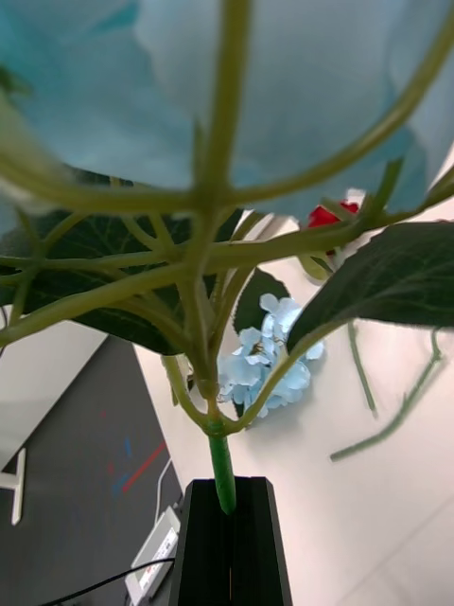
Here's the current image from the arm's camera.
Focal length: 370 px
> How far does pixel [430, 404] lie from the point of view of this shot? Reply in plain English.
The depth of pixel [430, 404] is 15.1 in.
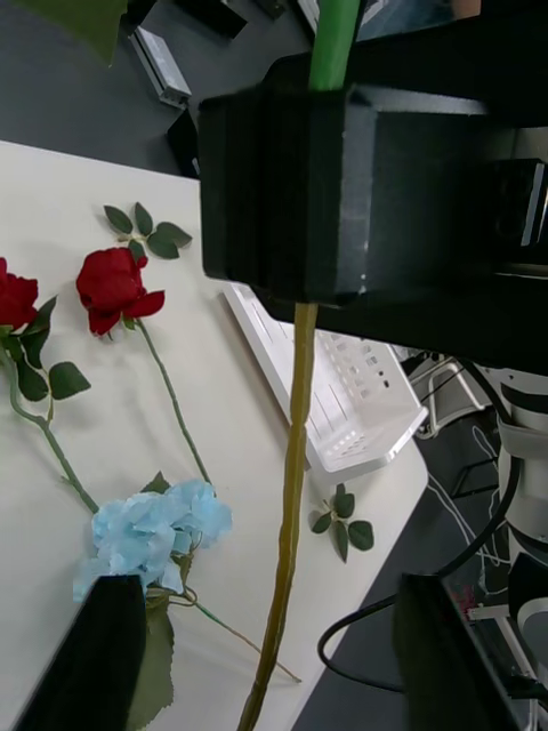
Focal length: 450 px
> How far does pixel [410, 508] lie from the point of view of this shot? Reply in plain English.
The depth of pixel [410, 508] is 34.4 in.
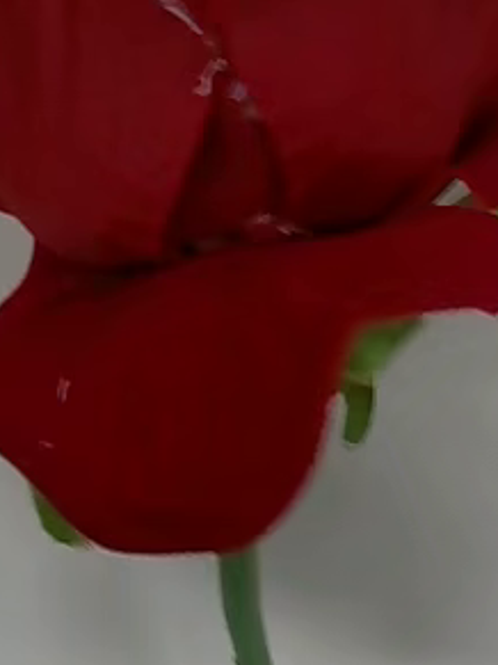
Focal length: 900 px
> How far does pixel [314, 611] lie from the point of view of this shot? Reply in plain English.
The depth of pixel [314, 611] is 5.2 in.
